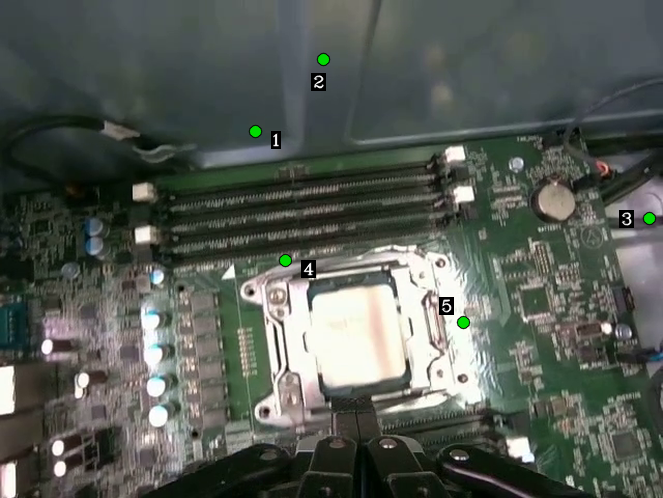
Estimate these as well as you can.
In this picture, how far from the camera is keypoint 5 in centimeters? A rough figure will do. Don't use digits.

twenty centimetres

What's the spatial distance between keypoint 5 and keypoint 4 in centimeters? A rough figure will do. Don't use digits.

nine centimetres

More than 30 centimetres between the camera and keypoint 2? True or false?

false

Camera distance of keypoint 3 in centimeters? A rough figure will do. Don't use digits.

twenty-four centimetres

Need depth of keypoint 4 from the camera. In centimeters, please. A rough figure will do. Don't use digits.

twenty centimetres

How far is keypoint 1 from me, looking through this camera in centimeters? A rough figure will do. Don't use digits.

eighteen centimetres

